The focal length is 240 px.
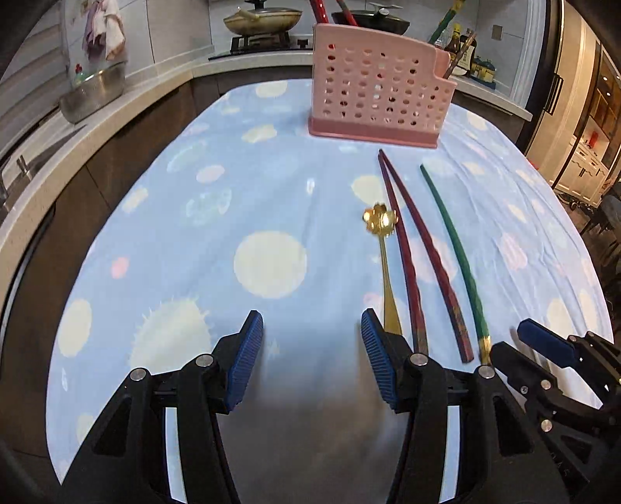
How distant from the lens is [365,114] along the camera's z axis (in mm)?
252

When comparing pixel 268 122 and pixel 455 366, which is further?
pixel 268 122

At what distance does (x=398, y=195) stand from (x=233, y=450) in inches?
9.40

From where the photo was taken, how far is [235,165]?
0.235 meters

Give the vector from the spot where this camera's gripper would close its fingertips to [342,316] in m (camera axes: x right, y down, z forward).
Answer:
(0.020, 0.005, 0.011)

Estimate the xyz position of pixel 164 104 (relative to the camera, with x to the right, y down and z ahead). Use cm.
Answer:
(-39.8, -40.1, 47.0)

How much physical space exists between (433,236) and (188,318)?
0.646ft

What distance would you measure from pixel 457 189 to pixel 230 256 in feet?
0.800

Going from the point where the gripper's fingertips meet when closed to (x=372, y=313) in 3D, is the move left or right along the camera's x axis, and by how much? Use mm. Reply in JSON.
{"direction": "right", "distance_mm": 31}

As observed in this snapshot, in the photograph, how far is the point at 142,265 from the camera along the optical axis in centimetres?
15.7

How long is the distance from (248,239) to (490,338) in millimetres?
197

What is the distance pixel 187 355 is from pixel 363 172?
0.224 metres

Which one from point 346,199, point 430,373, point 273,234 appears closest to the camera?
point 430,373

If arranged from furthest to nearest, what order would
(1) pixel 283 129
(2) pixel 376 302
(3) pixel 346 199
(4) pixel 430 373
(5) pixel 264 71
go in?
(5) pixel 264 71
(1) pixel 283 129
(3) pixel 346 199
(2) pixel 376 302
(4) pixel 430 373

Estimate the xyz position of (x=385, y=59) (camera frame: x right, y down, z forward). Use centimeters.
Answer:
(8.3, -21.1, 19.0)

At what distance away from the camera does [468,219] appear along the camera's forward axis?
0.199 m

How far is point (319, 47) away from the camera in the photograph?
0.615 feet

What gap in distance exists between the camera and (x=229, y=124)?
12.00 inches

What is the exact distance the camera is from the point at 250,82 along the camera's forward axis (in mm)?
611

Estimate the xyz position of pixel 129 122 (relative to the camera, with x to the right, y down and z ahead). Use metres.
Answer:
(-0.396, -0.283, 0.350)

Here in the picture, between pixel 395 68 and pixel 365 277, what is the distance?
0.773ft

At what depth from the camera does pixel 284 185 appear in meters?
0.213

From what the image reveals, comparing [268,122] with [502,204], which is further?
[268,122]

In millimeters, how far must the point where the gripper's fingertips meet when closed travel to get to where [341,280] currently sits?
37

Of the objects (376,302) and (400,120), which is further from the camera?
(400,120)

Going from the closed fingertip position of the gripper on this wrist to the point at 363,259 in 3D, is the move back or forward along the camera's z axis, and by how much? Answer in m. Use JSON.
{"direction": "forward", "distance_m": 0.037}

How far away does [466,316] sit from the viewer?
140 millimetres
